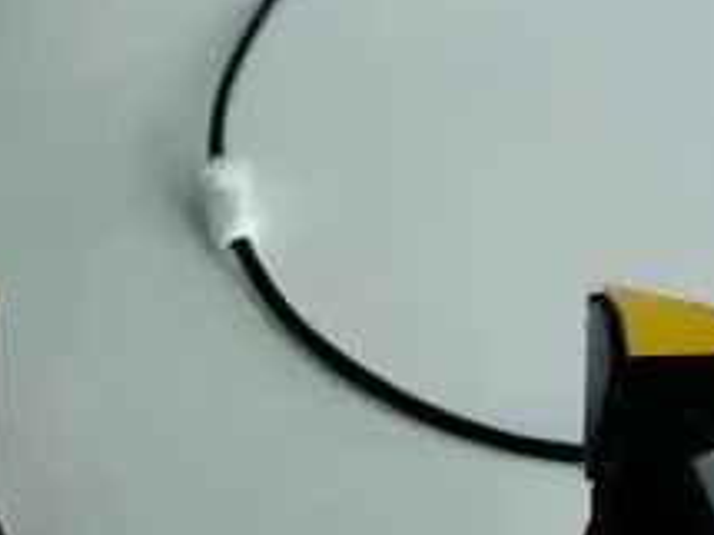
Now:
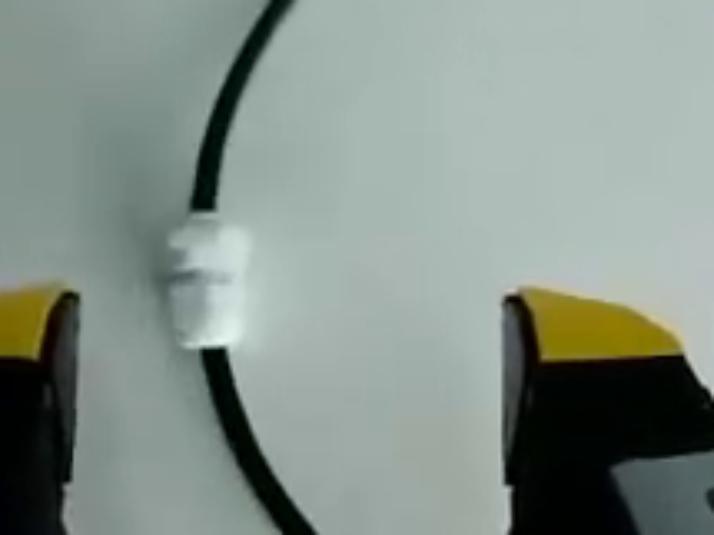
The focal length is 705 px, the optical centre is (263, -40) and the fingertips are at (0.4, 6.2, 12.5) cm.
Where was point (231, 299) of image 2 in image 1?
[244, 206]
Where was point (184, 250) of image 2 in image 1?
[210, 180]
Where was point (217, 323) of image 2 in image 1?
[238, 223]
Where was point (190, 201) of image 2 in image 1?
[208, 153]
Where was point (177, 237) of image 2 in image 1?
[203, 175]
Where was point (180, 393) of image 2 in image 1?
[223, 278]
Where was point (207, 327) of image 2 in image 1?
[232, 227]
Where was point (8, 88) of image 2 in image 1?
[54, 129]
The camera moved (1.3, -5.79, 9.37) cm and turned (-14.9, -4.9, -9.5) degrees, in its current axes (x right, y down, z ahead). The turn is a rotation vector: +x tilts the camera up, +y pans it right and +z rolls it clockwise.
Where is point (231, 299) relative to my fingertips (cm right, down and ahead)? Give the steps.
Same point in image 1: (244, 206)
Lens distortion: significant, but it mostly cancels in the depth
Corrected for the turn = (244, 206) rotated by (14.9, 4.9, 9.5) degrees = (280, 13)
Shift in y = 13 - 299 = -286 px
Pixels from centre = 13 - (-40) = 53 px
Depth = (focal length * move down - pixels from centre * move ahead) / shift = (705 * (-5.79) - 53 * 9.37) / (-286) = (-4081.95 - 496.61) / (-286) = -4578.56 / (-286) = 16.0 cm
Right of the camera ~ -0.8 cm
Down from the camera ~ 8.4 cm
From the fingertips = (right, down, depth) - fingertips = (-0.8, 8.4, 16.0) - (0.4, 6.2, 12.5) = (-1.2, 2.2, 3.5) cm
Between the fingers? no
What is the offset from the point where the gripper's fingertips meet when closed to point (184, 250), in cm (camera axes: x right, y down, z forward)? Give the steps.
Same point in image 1: (210, 180)
Lens distortion: significant, but it mostly cancels in the depth
Corrected for the turn = (210, 180) rotated by (14.9, 4.9, 9.5) degrees = (252, -16)
Shift in y = -16 - 250 = -266 px
Pixels from centre = -16 - (-40) = 24 px
Depth = (focal length * move down - pixels from centre * move ahead) / shift = (705 * (-5.79) - 24 * 9.37) / (-266) = (-4081.95 - 224.88) / (-266) = -4306.83 / (-266) = 16.2 cm
Right of the camera ~ -2.0 cm
Down from the camera ~ 7.1 cm
From the fingertips = (right, down, depth) - fingertips = (-2.0, 7.1, 16.2) - (0.4, 6.2, 12.5) = (-2.4, 0.9, 3.7) cm
Between the fingers? no
